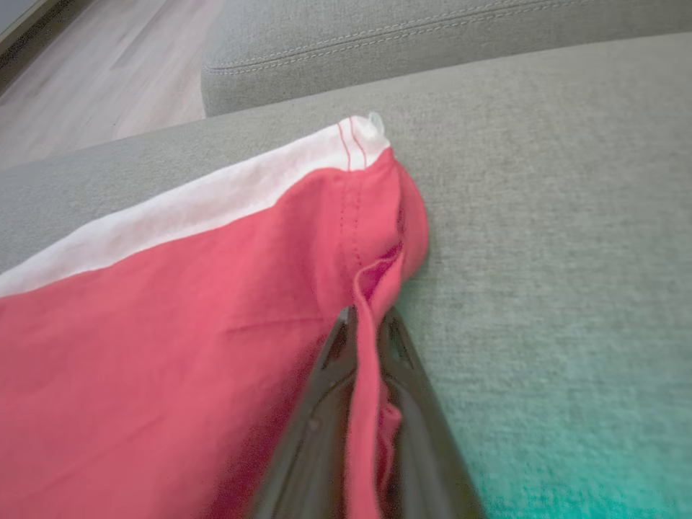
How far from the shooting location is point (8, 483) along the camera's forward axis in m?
0.084

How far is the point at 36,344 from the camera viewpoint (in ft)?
0.352

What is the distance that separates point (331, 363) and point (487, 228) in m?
0.065

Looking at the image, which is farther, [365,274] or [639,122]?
[639,122]

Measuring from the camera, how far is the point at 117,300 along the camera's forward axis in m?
0.112

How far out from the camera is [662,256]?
8.9 cm

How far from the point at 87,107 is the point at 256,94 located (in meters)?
1.357

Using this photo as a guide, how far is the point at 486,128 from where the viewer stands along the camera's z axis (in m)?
0.139

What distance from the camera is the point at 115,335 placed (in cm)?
10.4

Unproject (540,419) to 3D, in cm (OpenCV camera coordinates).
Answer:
(4.4, 3.6, 7.5)

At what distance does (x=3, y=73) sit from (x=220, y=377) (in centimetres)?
282.2

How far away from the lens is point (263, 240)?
0.337 ft

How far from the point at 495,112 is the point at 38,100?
6.699 ft

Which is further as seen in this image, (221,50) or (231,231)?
(221,50)

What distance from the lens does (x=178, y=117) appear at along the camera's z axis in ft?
3.539

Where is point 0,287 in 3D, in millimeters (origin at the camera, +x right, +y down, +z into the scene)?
(-123, 10, 127)

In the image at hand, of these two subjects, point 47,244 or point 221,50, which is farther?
point 221,50
